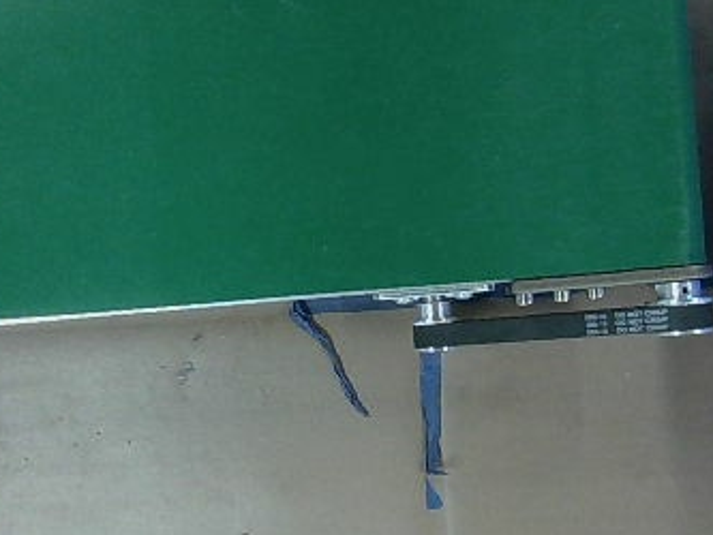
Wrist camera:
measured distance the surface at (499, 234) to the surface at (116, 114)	164 millimeters
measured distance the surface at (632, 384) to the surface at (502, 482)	78 millimeters
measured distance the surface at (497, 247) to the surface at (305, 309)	116 millimeters
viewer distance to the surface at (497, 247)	399 millimeters
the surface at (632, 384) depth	464 millimeters
